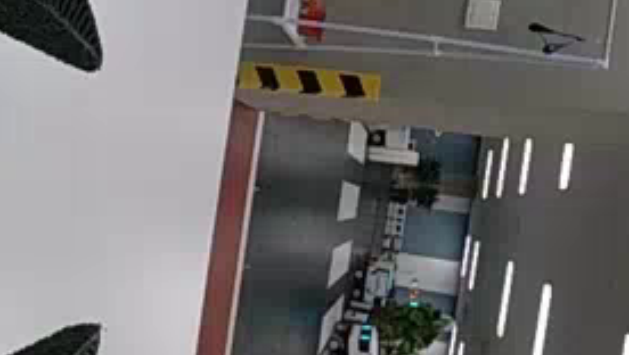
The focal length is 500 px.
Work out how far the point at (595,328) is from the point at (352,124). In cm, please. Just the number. 385
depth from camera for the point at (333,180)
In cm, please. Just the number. 617
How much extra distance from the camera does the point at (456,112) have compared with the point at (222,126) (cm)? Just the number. 168
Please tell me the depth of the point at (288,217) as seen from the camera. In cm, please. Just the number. 425
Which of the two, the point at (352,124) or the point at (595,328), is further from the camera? point at (352,124)
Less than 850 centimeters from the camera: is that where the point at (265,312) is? Yes
